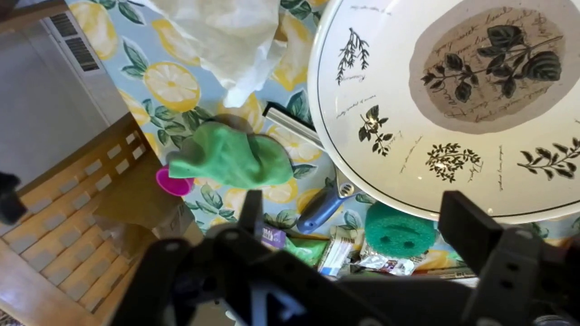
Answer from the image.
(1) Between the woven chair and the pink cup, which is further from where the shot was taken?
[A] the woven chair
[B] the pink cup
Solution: A
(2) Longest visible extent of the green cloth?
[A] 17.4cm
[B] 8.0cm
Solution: A
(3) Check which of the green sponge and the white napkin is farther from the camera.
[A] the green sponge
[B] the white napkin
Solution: A
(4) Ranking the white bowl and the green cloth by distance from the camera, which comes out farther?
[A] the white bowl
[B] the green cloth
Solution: B
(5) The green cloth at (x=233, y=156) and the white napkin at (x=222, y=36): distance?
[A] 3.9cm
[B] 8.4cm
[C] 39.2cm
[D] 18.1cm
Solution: D
